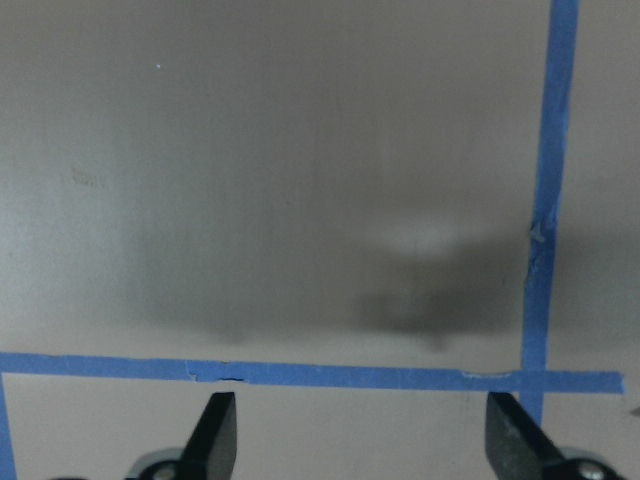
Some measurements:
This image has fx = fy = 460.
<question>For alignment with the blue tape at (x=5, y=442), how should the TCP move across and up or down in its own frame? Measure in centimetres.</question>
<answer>Move 16.3 cm to the left and 4.3 cm down.</answer>
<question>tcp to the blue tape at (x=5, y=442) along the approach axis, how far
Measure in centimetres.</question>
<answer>5.3 cm or so.</answer>
